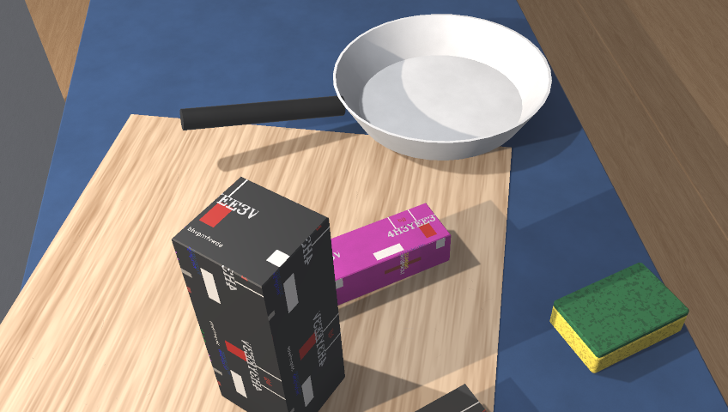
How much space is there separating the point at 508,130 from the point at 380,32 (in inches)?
9.15

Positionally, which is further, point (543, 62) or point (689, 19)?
point (689, 19)

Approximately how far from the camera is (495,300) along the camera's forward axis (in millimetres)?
679

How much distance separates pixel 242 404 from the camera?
60.6 cm

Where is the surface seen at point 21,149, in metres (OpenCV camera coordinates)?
(-0.652, -0.107, 1.455)

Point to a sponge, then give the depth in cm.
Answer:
(618, 316), 62.8 cm

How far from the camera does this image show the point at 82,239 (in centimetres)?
75.0

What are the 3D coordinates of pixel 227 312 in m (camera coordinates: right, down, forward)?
(-0.090, 0.070, 0.507)

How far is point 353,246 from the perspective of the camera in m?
0.682

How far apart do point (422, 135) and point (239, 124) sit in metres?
0.199

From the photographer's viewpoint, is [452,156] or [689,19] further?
[689,19]

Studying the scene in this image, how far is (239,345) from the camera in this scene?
53.2 cm

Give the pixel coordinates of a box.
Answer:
[264, 299]

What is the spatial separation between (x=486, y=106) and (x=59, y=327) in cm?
50.0

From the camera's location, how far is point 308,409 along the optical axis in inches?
23.21

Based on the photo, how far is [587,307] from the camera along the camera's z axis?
2.085 ft

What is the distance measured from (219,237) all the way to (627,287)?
0.359 meters

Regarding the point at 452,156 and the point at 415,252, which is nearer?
the point at 415,252

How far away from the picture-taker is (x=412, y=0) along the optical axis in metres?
1.043
